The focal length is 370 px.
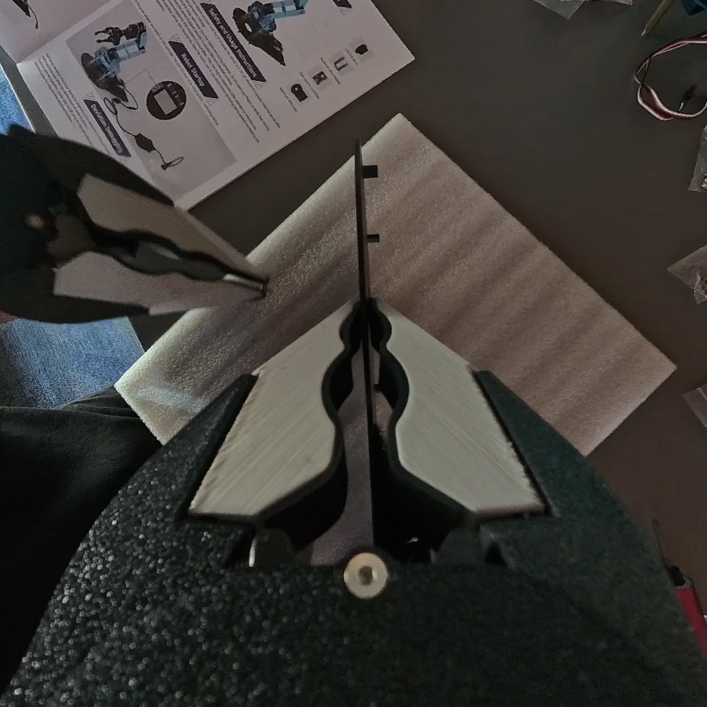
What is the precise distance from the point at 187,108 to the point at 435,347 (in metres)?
0.336

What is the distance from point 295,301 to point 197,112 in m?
0.187

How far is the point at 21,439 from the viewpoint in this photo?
260 mm

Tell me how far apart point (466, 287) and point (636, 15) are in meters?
0.258

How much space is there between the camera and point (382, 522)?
0.754 feet

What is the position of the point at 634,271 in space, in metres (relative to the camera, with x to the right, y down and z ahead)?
(0.208, -0.062, 0.259)

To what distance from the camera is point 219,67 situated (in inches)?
12.21

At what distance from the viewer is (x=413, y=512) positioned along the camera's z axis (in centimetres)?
7.2

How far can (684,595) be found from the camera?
228 millimetres

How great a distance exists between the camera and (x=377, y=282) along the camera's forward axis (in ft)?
0.918

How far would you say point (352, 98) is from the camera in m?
0.295

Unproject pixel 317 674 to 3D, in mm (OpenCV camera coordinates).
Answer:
(-4, 37, 44)

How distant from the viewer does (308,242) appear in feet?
0.946

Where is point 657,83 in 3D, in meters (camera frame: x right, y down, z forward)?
(0.236, -0.210, 0.264)

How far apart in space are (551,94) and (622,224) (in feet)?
0.385

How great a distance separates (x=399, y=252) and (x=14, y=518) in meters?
0.291

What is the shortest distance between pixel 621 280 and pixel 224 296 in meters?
0.277

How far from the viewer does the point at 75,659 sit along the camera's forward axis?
0.050 metres
